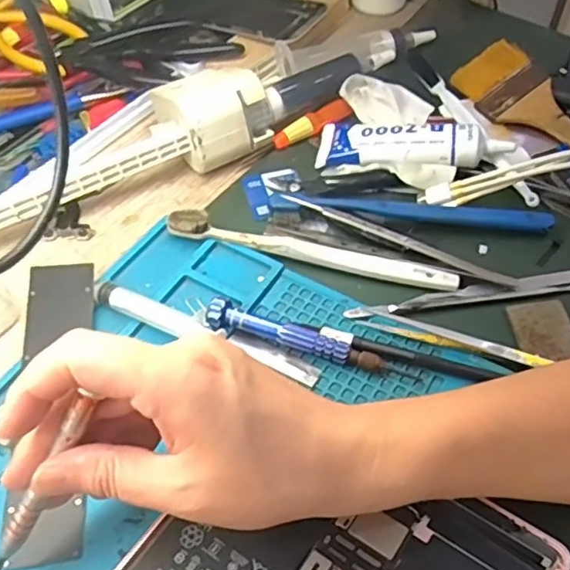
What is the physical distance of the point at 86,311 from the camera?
1.181ft

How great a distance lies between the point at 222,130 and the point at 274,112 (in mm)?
45

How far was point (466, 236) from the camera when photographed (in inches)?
15.42

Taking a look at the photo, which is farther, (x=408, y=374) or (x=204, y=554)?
(x=408, y=374)

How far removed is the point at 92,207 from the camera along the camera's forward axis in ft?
1.418

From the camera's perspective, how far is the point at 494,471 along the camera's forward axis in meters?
0.250

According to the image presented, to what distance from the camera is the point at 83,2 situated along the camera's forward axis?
523 millimetres

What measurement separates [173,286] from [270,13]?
11.08 inches

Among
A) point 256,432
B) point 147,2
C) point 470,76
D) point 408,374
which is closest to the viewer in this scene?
point 256,432

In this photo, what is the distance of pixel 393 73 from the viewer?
1.619 feet

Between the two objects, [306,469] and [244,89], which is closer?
[306,469]

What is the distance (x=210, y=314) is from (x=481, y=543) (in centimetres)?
18.7

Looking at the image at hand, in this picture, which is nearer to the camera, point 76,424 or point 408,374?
point 76,424

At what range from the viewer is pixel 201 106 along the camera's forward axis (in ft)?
1.349

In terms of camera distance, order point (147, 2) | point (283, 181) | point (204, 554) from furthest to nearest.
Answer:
1. point (147, 2)
2. point (283, 181)
3. point (204, 554)

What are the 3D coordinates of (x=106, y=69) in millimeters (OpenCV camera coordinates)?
(-131, -161, 490)

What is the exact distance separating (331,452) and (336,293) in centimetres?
15.0

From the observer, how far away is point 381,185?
1.394 feet

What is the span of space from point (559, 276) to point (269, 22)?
0.321 metres

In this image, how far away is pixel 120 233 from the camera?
1.363 ft

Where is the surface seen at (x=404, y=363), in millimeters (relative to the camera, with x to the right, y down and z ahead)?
(68, 45, 335)

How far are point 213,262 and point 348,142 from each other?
134mm

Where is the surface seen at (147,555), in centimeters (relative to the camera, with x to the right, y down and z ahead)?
(-6.2, 12.5, 27.9)
